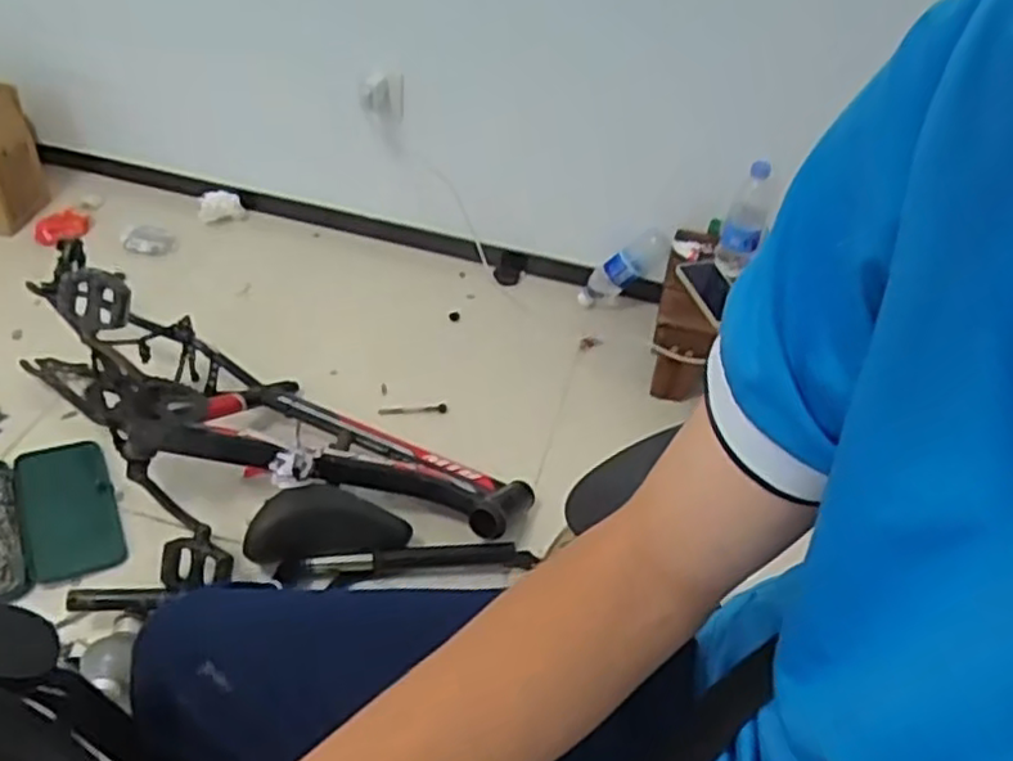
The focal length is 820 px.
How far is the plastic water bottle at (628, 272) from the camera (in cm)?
163.5
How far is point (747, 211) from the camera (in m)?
1.37
